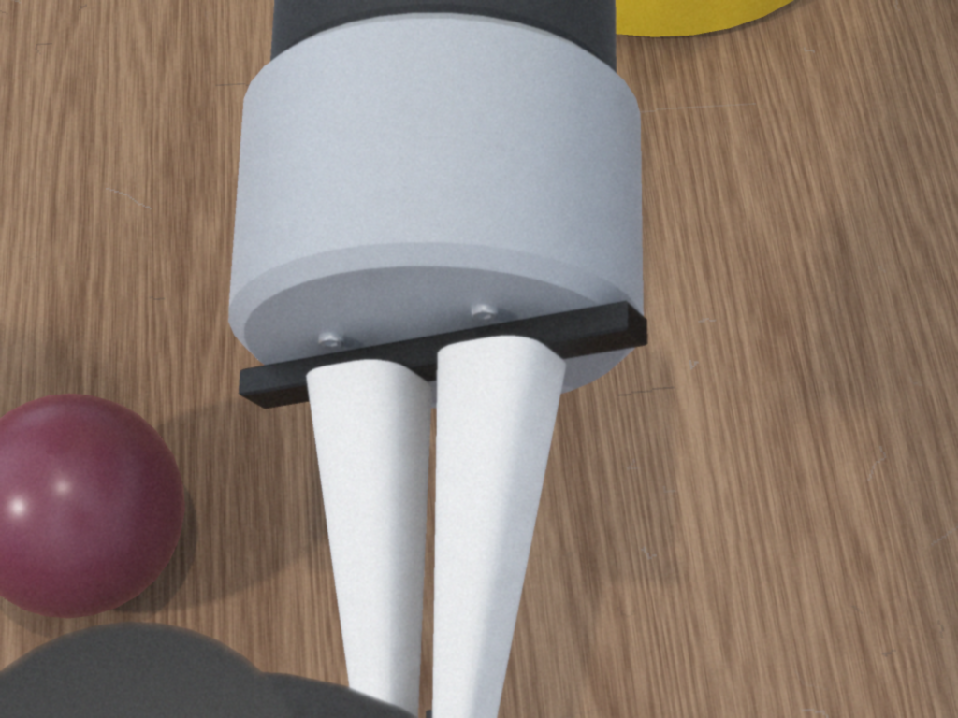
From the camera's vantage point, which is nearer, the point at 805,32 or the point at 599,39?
the point at 599,39

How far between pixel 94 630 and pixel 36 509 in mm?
305

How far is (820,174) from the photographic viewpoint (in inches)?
22.77

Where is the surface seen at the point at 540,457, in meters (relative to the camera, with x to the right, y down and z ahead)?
(0.012, 0.019, 0.360)

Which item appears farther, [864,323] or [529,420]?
[864,323]

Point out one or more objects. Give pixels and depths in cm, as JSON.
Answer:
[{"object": "ball", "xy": [83, 505], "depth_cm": 45.4}]

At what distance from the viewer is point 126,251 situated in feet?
1.832

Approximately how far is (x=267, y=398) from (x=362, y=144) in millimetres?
67

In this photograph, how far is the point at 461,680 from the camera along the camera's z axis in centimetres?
34.1

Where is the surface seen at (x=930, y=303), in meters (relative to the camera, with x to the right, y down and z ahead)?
(0.132, -0.016, 0.554)

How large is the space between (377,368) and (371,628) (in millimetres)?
51

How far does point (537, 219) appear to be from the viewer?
1.137 ft

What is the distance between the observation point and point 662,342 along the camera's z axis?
0.545m

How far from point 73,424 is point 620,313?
16.8cm

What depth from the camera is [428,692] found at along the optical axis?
48.6cm

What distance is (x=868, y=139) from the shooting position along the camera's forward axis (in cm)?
58.6

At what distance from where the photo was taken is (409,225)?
1.118ft

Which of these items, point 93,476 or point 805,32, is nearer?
point 93,476
